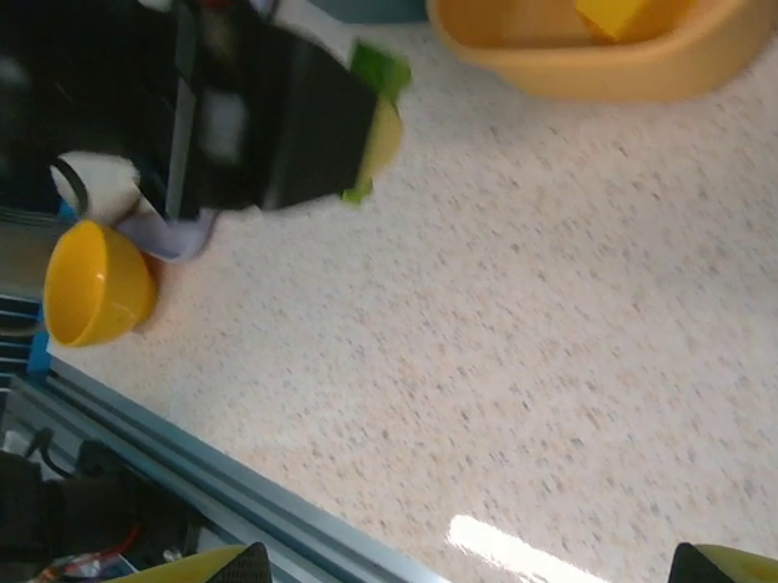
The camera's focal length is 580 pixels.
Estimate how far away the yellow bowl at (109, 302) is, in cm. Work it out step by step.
Actual size: about 9.8 cm
Opposite edges: (100, 225), (100, 342)
Size in the image = 342 - 225 = 117 px
Depth = focal length * actual size / size in the image = 580 * 9.8 / 117 = 48.6 cm
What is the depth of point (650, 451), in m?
0.268
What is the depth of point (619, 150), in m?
0.291
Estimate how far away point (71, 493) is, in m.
0.443
